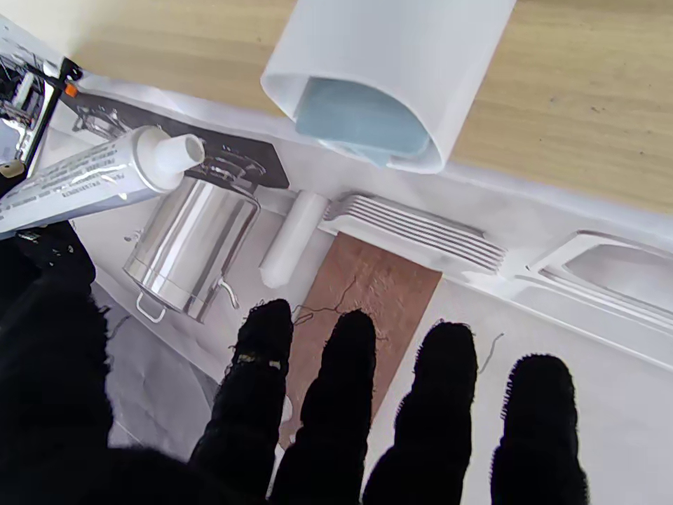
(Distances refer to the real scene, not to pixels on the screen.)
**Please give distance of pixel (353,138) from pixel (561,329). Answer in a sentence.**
Pixel (561,329) lies at a distance from pixel (353,138) of about 40.1 cm.

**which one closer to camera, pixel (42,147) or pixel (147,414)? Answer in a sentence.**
Depth-wise, of pixel (42,147) and pixel (147,414), the nearer is pixel (147,414).

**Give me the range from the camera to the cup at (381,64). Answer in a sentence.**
In this image, the depth of the cup at (381,64) is roughly 15.6 cm.

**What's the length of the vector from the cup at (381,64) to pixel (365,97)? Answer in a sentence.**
Between the cup at (381,64) and pixel (365,97), the distance is 5.5 cm.

